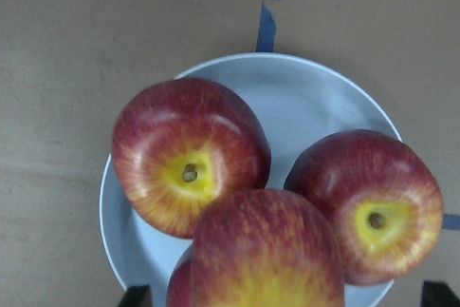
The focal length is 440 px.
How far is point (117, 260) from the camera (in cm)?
25.4
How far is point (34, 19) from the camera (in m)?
0.25
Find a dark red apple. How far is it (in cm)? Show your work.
Pixel: (378, 196)
Endpoints: (328, 136), (414, 266)
Size in the image = √((414 - 328)² + (266 - 136)²) = 156 px
Physical size ≈ 7.2 cm
Distance = focal length · physical size / size in the image = 440 · 7.2 / 156 = 20.3 cm
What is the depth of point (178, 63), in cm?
25.4
